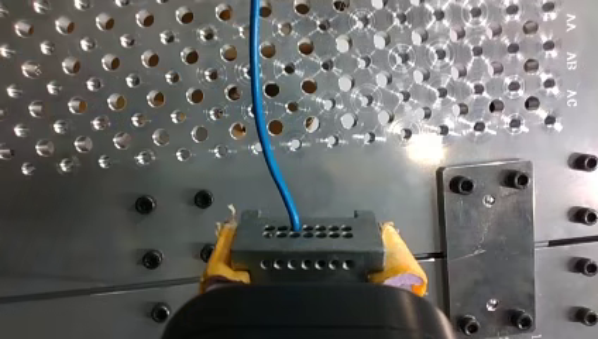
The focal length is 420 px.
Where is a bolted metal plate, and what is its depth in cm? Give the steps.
Location: (487, 215)
Opposite edges: (446, 253), (533, 246)
Size in pixels = sqrt((533 - 446)^2 + (253 - 246)^2) = 87 px
Real size ≈ 4.9 cm
Depth = focal length * real size / size in pixels = 420 * 4.9 / 87 = 23.7 cm
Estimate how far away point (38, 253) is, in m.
0.229
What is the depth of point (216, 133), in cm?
22.6
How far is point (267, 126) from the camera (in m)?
0.226
